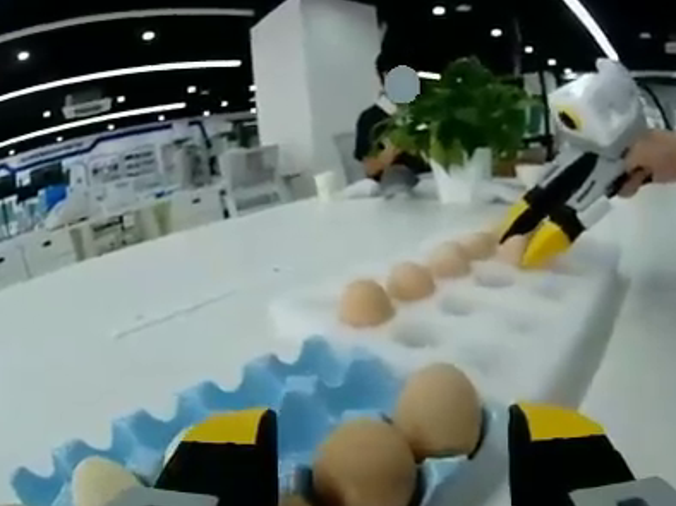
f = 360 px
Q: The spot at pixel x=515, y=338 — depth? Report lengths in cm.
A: ~20.9 cm
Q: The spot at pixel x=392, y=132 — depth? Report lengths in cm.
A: ~86.5 cm
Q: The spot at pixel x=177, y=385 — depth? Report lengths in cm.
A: ~26.2 cm
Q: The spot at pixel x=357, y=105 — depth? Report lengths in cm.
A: ~349.8 cm
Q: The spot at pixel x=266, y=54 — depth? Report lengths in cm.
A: ~353.8 cm
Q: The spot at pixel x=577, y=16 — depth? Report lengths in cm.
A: ~328.8 cm
